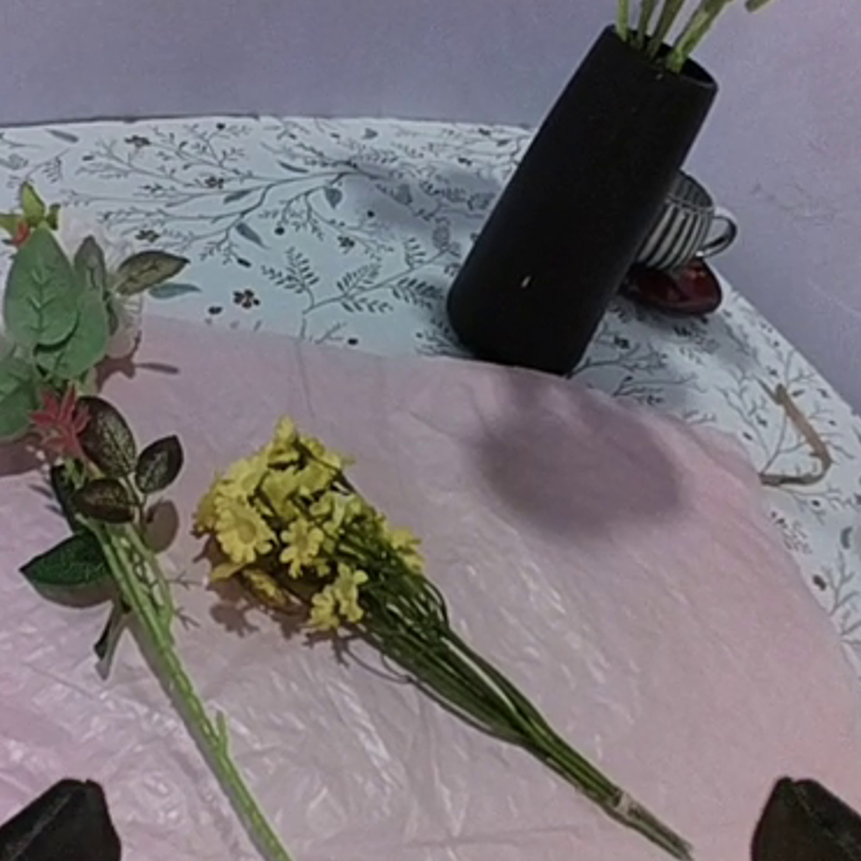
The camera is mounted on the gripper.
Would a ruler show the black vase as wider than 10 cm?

no

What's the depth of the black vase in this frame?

I'd estimate 44.1 cm.

